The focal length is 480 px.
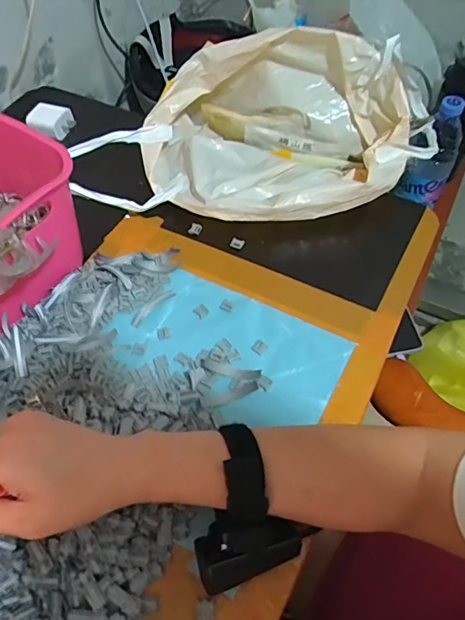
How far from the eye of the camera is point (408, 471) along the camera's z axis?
1.066 ft

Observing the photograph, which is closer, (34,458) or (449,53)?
(34,458)

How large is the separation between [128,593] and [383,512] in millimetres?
188

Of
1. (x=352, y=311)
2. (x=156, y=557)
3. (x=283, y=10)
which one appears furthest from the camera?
(x=283, y=10)

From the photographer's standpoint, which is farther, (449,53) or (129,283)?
(449,53)

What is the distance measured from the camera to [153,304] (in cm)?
49.4

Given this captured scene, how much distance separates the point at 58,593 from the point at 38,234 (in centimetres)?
27.5

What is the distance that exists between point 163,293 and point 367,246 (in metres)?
0.249

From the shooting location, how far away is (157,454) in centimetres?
31.3

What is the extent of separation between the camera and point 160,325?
0.480 metres

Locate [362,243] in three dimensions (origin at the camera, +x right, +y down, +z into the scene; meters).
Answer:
(0.154, -0.079, 0.568)

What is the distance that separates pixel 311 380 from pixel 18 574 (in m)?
0.273

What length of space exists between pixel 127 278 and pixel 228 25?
0.706 m

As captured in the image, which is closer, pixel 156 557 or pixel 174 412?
pixel 156 557

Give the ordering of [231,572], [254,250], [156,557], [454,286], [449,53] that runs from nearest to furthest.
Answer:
1. [231,572]
2. [156,557]
3. [254,250]
4. [449,53]
5. [454,286]

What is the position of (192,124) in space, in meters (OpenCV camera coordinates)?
(-0.056, -0.258, 0.668)

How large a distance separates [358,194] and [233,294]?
0.564ft

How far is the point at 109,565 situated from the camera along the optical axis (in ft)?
1.131

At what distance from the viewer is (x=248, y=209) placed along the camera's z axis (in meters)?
0.518

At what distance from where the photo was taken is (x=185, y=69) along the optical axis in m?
0.587

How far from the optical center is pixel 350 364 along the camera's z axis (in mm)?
451

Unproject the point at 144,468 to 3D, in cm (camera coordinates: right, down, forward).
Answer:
(-5.6, 10.2, 30.7)

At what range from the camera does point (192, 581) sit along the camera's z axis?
353 mm
